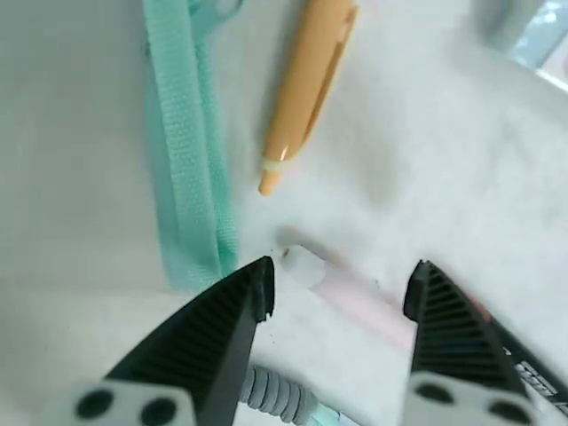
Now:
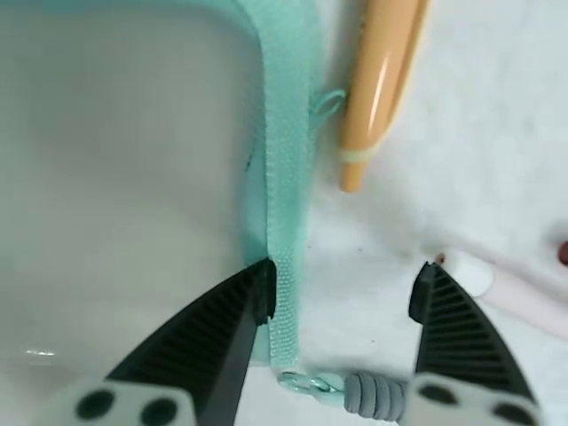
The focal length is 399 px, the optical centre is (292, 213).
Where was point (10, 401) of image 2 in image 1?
out of view
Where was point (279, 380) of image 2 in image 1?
hidden
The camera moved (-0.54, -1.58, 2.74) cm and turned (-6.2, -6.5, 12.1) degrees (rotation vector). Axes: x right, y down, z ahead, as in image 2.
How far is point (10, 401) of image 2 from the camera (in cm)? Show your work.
Same point in image 1: out of view, so can't triangulate
Depth ~ 20.5 cm
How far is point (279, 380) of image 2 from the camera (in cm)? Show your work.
Same point in image 1: hidden, so can't triangulate
Depth ~ 17.3 cm
